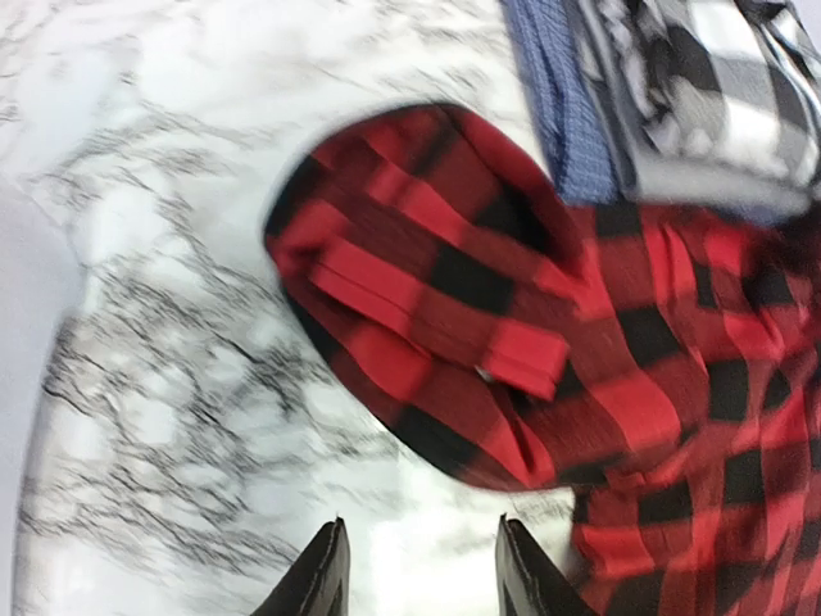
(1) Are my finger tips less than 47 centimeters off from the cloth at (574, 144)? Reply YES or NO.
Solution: YES
